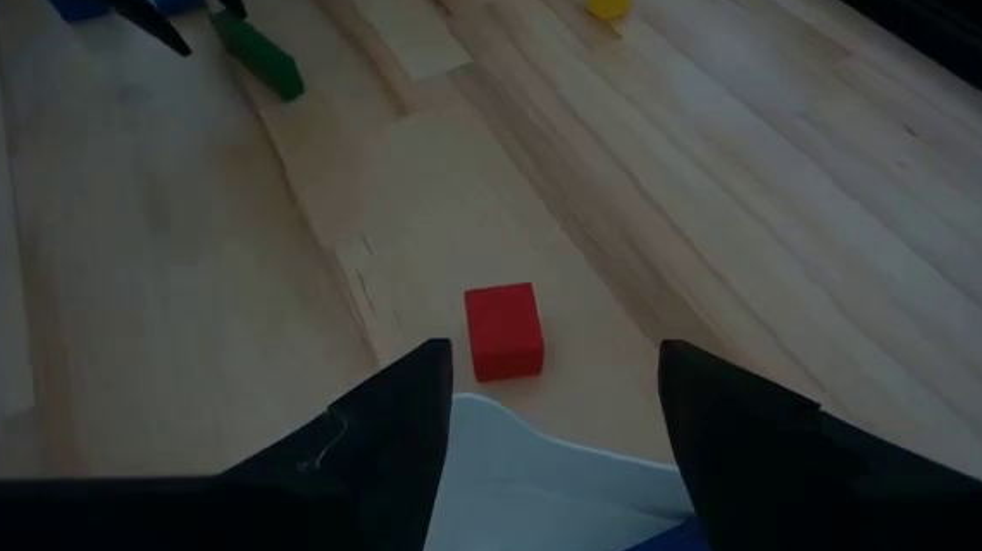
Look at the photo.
**Question:** Suppose a cable pulls the yellow bar and the red block near (503, 319) toward the lens at the same speed. Does the red block near (503, 319) arrive first?
**Answer:** yes

**Question:** Would a stick that only spans the distance from the camera to the red block near (503, 319) be long enough to touch the yellow bar from the camera?
**Answer:** no

**Question:** If I widen the canvas only on the side opposite where the yellow bar lies relative to the gripper, do I extend the left or right edge?
**Answer:** left

